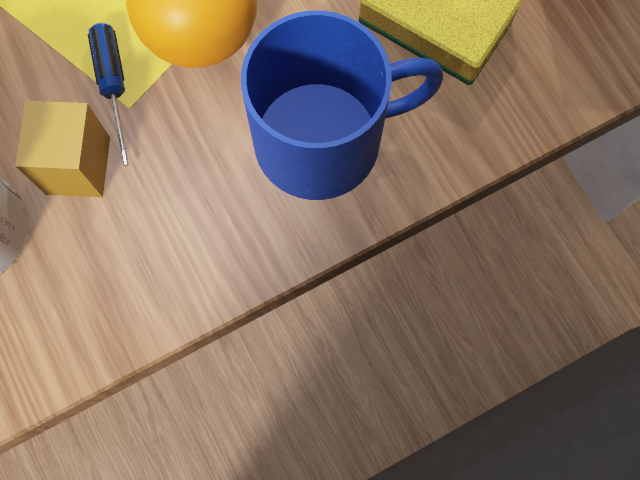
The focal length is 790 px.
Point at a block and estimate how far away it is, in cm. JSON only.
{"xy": [63, 148], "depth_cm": 45.5}
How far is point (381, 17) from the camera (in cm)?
51.1
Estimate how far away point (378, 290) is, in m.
1.10
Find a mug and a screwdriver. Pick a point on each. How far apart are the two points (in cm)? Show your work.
Mug: at (323, 101), depth ≈ 51.5 cm
Screwdriver: at (108, 71), depth ≈ 50.6 cm
Difference across the image ≈ 14.0 cm
Depth difference = 51.5 − 50.6 = 0.9 cm
Total distance = √(difference across the image² + depth difference²) = √(14.0² + 0.9²) = 14.0 cm
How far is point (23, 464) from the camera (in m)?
1.04
